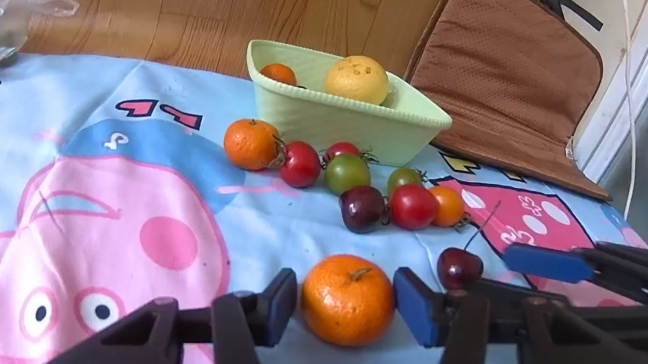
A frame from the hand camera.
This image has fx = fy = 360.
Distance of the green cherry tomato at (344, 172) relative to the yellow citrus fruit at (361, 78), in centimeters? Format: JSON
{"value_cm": 15.0}
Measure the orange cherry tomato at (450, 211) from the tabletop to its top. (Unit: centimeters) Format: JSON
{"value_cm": 2.4}
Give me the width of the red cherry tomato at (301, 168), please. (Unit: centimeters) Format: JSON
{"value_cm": 2.4}
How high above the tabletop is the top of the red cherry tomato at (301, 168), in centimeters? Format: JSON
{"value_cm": 2.5}
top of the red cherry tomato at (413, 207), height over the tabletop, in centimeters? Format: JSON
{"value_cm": 2.5}
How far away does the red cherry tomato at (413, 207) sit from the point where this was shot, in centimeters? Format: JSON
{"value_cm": 22.4}
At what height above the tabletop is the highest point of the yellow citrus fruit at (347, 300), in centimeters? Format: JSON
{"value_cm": 3.1}
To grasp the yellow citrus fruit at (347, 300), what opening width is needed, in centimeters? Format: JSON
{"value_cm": 3.8}
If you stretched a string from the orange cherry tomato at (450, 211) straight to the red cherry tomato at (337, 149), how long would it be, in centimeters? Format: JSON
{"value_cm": 9.2}
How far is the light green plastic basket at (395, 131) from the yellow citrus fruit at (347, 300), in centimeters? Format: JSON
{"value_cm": 16.7}
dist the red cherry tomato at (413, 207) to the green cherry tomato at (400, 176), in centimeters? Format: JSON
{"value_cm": 3.5}
